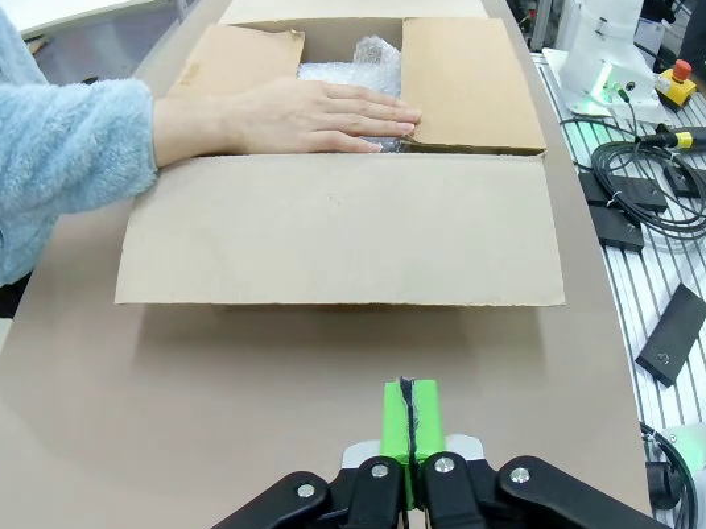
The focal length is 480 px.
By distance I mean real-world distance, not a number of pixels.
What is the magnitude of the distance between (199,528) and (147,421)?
98 mm

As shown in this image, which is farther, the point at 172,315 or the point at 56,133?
the point at 172,315

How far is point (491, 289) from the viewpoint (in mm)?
310

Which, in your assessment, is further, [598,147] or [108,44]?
[108,44]

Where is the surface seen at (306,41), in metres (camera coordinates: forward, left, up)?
(0.551, 0.060, 0.278)

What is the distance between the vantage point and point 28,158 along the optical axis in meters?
0.30

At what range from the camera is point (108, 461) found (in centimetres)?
32.9

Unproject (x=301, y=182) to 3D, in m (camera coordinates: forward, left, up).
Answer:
(0.356, 0.039, 0.062)

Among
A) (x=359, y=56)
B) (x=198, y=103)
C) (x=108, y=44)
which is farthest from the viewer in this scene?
(x=108, y=44)

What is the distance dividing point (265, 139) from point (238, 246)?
0.09m

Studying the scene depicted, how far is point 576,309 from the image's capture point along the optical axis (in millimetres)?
394

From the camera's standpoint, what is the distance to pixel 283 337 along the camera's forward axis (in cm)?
39.2

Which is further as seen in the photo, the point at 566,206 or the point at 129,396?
the point at 566,206

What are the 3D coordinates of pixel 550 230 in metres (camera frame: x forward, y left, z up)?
(0.326, -0.143, 0.026)

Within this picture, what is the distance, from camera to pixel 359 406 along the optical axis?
0.35 m

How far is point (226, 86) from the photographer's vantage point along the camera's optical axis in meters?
0.44

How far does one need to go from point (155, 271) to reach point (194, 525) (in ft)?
0.62

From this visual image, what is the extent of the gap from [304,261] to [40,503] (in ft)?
1.00

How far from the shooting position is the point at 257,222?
34.2 centimetres

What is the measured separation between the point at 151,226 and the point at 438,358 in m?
0.25

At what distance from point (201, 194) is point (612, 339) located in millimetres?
367

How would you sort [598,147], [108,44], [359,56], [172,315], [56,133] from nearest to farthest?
[56,133] < [172,315] < [359,56] < [598,147] < [108,44]

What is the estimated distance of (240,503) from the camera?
12.28 inches
